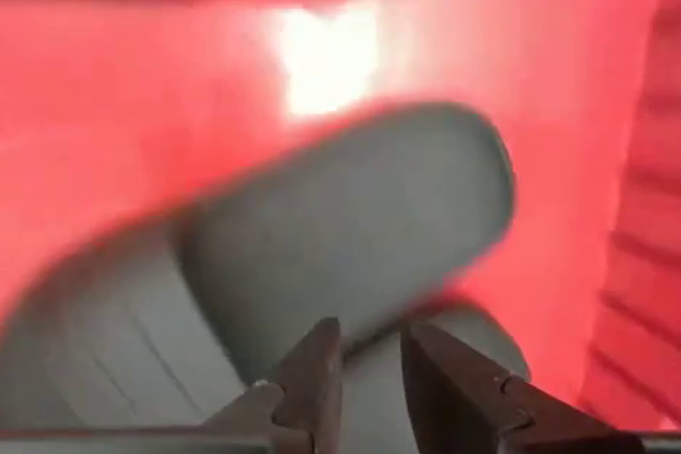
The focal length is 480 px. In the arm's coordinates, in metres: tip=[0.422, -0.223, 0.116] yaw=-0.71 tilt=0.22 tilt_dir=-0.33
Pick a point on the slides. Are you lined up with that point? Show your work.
Slides: at (341, 235)
Going straight down, the gripper lands at: (312, 242)
Error right in the picture ≈ 0.011 m
Error up in the picture ≈ 0.002 m
Picture right, in the arm's axes = (cos(yaw), sin(yaw)) = (cos(-0.71), sin(-0.71)) = (0.758, -0.652)
Picture up, in the arm's axes = (-sin(yaw), cos(yaw)) = (0.652, 0.758)
Move = error right · picture right + error up · picture up = 0.011 · (0.758, -0.652) + 0.002 · (0.652, 0.758) = (0.010, -0.006) m
Goal = tip + move = (0.422, -0.223) + (0.010, -0.006) = (0.432, -0.229) m
Length of the move = √(0.010² + (-0.006)²) = 0.012 m
Lined up (within 0.02 m)? 0.012 < 0.02, so yes
